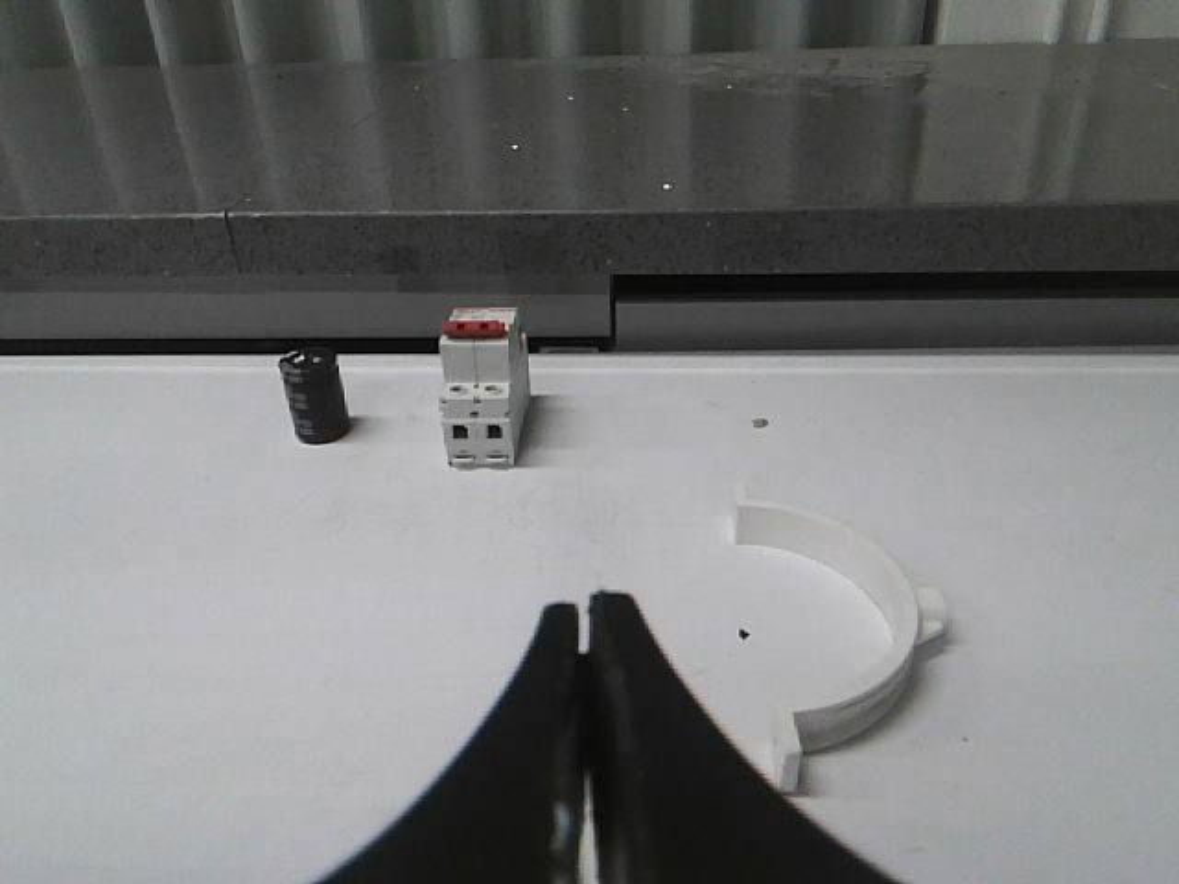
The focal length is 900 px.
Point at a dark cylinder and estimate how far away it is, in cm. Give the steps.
Location: (308, 369)
Edges: (304, 348), (326, 441)
Span in the image = √((326 − 304)² + (441 − 348)²) = 96 px
True span ≈ 5.2 cm
Distance = focal length × true span ÷ span in the image = 900 × 5.2 ÷ 96 = 48.8 cm
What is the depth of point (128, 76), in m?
1.005
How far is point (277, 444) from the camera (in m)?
0.501
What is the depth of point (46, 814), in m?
0.299
